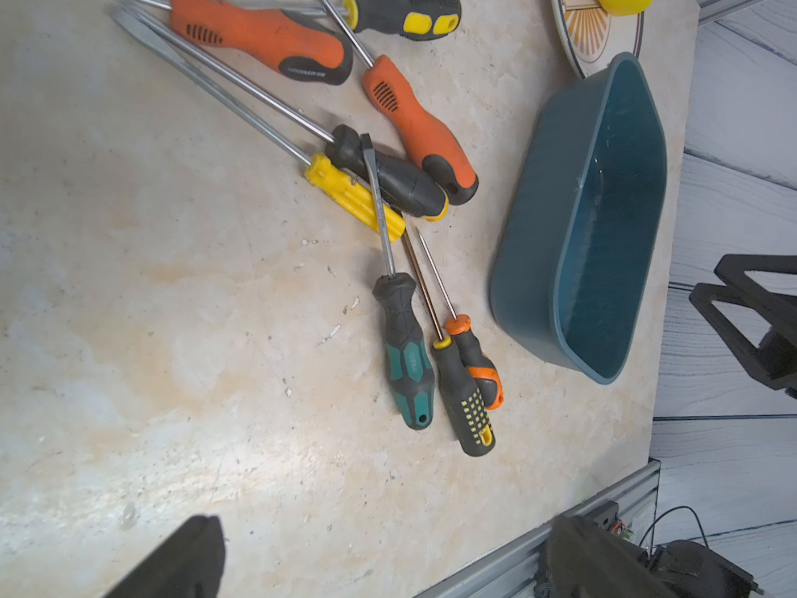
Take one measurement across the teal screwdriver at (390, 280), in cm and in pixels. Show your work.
Actual span: about 17.2 cm
Edge pixels: (360, 138), (422, 429)
Span in pixels = sqrt((422 - 360)^2 + (429 - 138)^2) = 298 px
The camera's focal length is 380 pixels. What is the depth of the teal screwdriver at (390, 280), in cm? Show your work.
Distance from the camera = focal length * actual span / span in pixels = 380 * 17.2 / 298 = 21.9 cm
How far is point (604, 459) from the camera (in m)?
0.517
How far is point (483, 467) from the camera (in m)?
0.340
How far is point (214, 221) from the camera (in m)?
0.183
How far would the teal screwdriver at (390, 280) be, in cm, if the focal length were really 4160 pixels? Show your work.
Distance from the camera = focal length * actual span / span in pixels = 4160 * 17.2 / 298 = 240.1 cm
